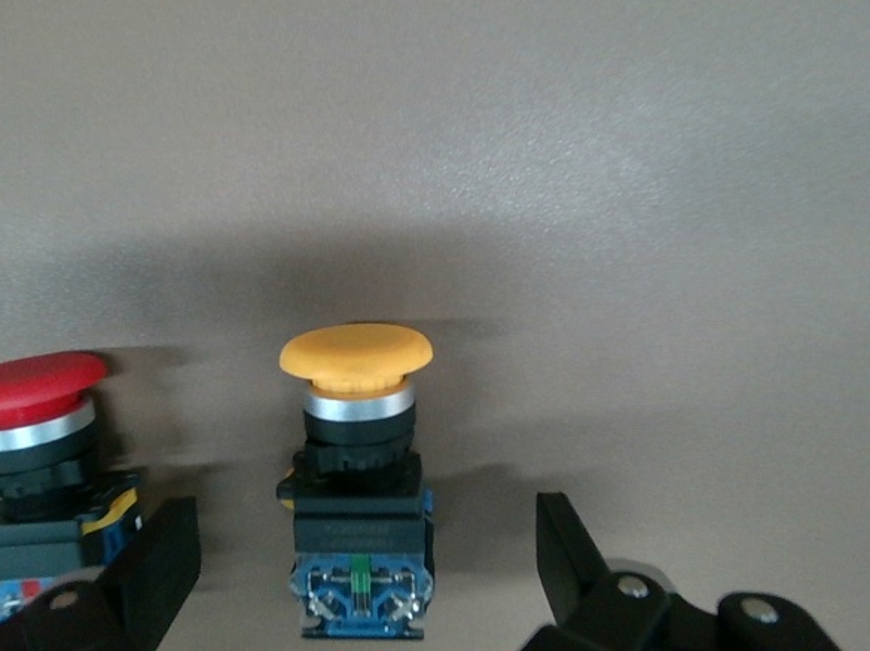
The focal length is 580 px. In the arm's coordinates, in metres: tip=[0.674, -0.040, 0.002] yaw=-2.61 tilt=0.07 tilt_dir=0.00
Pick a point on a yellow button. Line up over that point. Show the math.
Yellow button: pixel (353, 360)
Spot straight below the gripper: (367, 505)
Gap right in the picture ≈ -0.001 m
Gap up in the picture ≈ 0.046 m
Picture right, in the arm's axes = (cos(yaw), sin(yaw)) = (cos(-2.61), sin(-2.61)) = (-0.862, -0.507)
Picture up, in the arm's axes = (-sin(yaw), cos(yaw)) = (0.507, -0.862)
Move = gap right · picture right + gap up · picture up = -0.001 · (-0.862, -0.507) + 0.046 · (0.507, -0.862) = (0.024, -0.039) m
New position = tip + move = (0.674, -0.040) + (0.024, -0.039) = (0.698, -0.079) m
Distance to move = √(0.024² + (-0.039)²) = 0.046 m
Lined up to begin with (within 0.02 m)? 0.046 ≥ 0.02, so no
